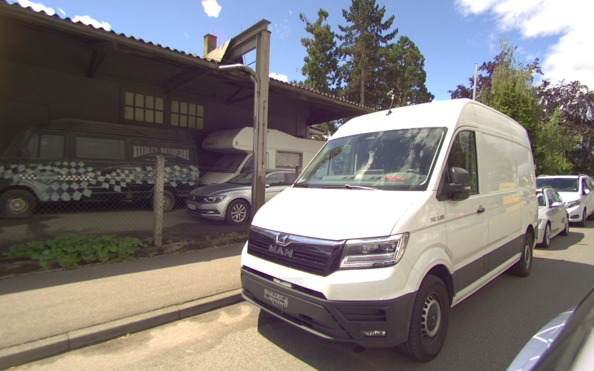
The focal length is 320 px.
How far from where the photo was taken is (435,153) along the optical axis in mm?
3098

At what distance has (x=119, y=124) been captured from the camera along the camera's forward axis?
8.72 meters

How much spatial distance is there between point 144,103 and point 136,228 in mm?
6052

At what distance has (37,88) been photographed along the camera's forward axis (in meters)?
9.24

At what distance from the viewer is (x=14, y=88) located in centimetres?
889

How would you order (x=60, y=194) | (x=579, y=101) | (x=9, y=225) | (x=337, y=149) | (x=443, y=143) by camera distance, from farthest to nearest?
(x=579, y=101) > (x=60, y=194) > (x=9, y=225) > (x=337, y=149) > (x=443, y=143)

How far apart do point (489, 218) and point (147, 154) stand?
8530mm

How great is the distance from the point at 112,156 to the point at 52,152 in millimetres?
1293

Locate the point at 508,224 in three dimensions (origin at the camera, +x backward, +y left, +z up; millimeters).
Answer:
(-4292, -2845, -498)

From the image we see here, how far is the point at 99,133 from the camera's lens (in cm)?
825

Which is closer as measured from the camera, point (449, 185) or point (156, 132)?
point (449, 185)

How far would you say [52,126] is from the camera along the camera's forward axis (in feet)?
24.9

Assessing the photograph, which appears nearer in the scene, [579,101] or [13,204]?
[13,204]

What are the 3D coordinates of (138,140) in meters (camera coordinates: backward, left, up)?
(-8.92, 4.52, 1.24)

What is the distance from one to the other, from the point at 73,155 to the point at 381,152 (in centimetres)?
757

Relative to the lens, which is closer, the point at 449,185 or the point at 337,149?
the point at 449,185

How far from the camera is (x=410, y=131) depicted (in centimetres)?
363

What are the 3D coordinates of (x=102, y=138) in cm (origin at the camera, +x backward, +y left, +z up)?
(-826, 515, 120)

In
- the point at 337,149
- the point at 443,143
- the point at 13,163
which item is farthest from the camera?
the point at 13,163

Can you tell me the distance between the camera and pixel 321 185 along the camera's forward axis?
11.5ft

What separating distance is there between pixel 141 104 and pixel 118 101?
764mm

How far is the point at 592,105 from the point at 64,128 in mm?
50771

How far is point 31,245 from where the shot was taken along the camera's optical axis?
473cm
